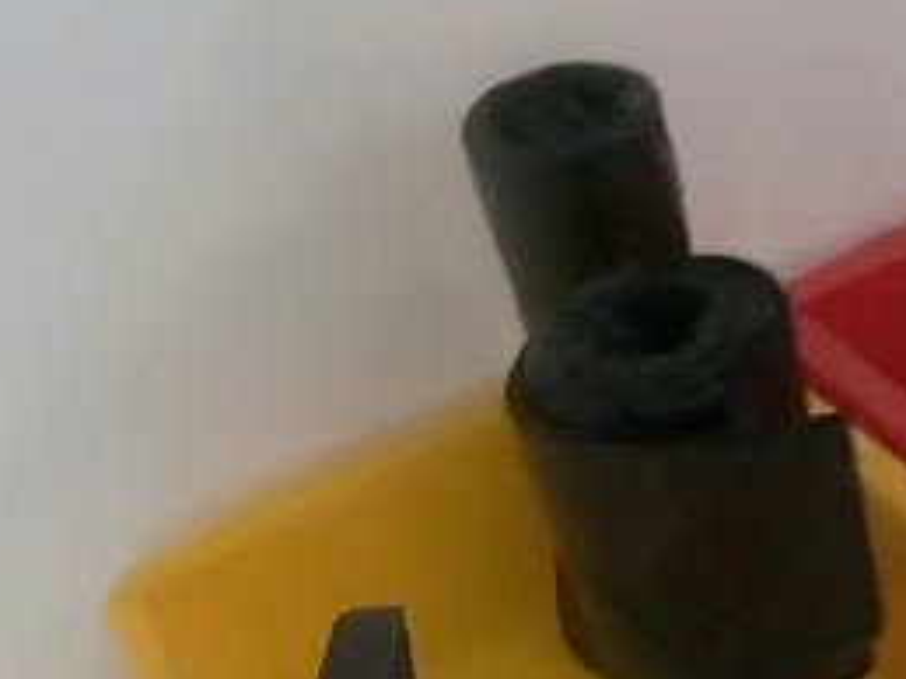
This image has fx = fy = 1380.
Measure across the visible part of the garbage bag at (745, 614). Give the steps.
Real size: about 5.1 cm
Edges: (593, 663), (873, 573)
Apparent size = sqrt((873 - 593)^2 + (663 - 573)^2) = 294 px
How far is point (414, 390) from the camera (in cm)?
38.4
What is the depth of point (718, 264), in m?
0.22
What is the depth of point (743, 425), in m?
0.20
